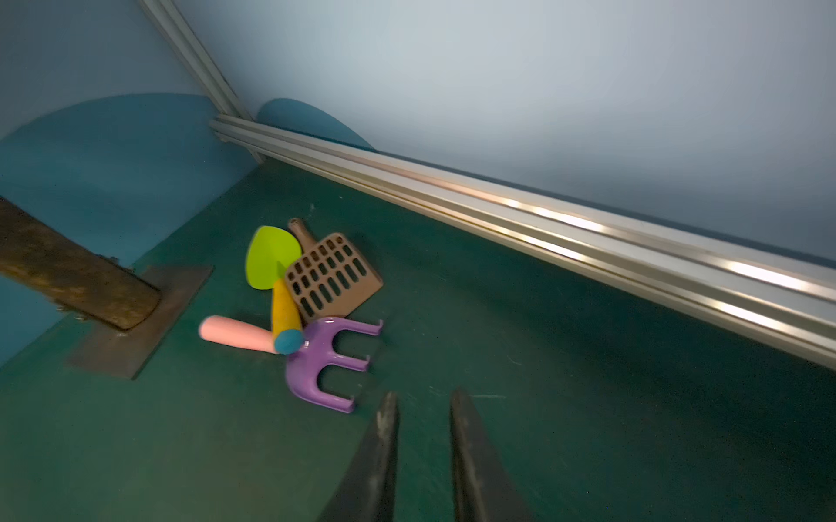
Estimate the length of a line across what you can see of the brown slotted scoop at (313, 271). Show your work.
Actual size ≈ 8.3 cm
Edges: (290, 291), (349, 242)
Size in the image = √((349 − 290)² + (291 − 242)²) = 77 px
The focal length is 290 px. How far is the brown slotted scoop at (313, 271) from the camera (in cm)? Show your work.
Distance = focal length × actual size ÷ size in the image = 290 × 8.3 ÷ 77 = 31.3 cm
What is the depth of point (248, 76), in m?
0.470
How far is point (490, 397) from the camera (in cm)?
22.4
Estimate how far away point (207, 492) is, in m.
0.233
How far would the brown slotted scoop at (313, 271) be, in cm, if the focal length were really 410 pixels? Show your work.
Distance = focal length × actual size ÷ size in the image = 410 × 8.3 ÷ 77 = 44.2 cm
